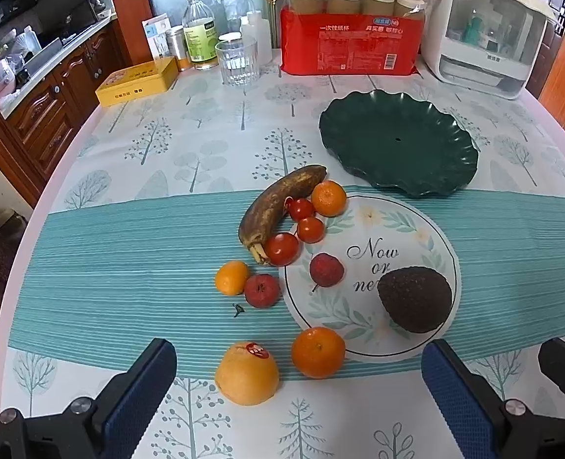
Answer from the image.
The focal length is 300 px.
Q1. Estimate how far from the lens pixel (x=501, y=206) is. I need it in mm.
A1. 351

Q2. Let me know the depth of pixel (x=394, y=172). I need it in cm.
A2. 38.2

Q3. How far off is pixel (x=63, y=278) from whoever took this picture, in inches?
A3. 12.9

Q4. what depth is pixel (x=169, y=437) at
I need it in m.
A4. 0.221

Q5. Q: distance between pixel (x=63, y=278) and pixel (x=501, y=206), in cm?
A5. 61.7

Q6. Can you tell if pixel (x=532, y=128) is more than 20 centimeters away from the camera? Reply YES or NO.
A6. YES.

